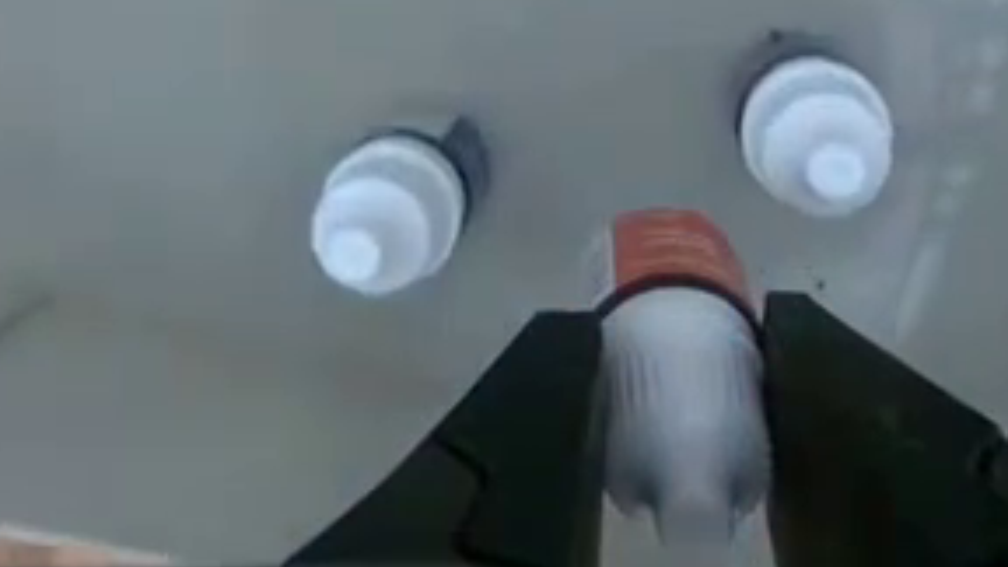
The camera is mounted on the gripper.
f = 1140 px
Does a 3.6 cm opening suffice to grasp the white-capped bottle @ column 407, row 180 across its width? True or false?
True

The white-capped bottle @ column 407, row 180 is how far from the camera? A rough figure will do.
16 cm

